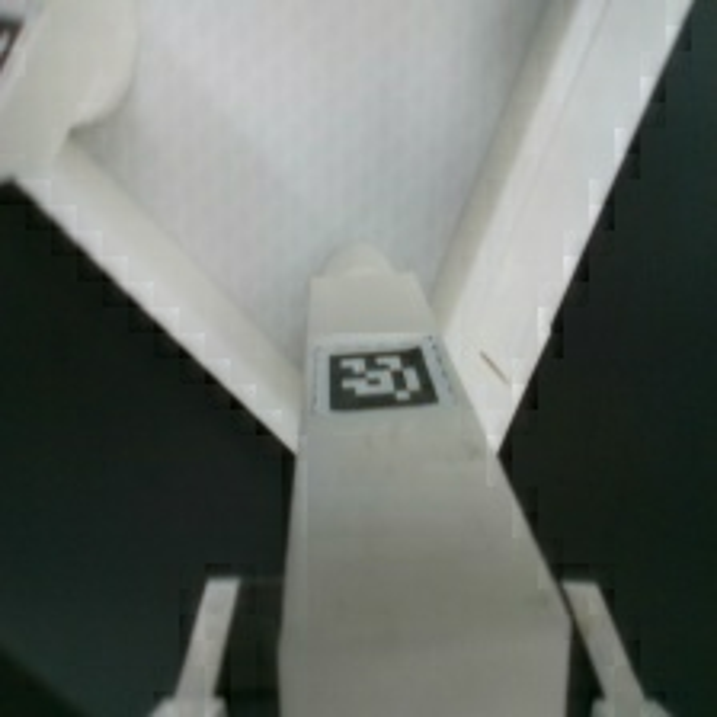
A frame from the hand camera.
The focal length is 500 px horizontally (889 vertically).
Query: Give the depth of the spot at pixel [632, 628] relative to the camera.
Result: About 21.3 cm
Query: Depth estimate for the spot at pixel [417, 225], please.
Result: About 17.6 cm
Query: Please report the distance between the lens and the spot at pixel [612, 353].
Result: About 19.3 cm
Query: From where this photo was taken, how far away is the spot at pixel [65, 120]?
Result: About 13.3 cm
